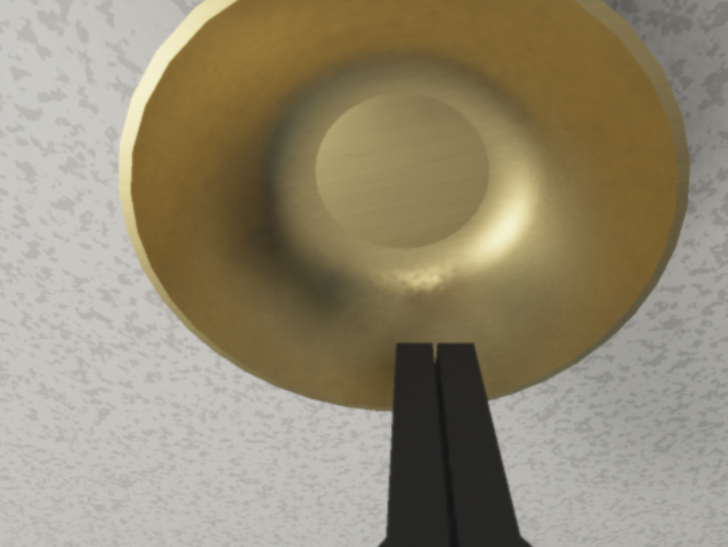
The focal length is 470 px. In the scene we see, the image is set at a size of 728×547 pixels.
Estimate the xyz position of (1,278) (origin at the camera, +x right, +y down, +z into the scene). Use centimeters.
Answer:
(-16.7, 0.2, 23.0)

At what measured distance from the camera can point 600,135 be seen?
0.442ft

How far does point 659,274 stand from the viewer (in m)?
0.14

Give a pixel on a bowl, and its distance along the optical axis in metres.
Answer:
[403, 167], 0.173 metres

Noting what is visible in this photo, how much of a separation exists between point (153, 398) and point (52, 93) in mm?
180

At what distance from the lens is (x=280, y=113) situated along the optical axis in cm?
15.7

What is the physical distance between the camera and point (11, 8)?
15.3 cm

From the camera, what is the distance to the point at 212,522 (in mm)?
398

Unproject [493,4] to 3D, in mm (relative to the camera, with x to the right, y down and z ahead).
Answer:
(32, -67, 113)

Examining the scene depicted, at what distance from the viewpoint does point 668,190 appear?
0.399 ft

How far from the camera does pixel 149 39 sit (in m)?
0.15

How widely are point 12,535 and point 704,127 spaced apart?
57.8 cm

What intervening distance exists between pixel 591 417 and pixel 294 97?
0.25 metres

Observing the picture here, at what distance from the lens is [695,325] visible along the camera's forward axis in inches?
8.68
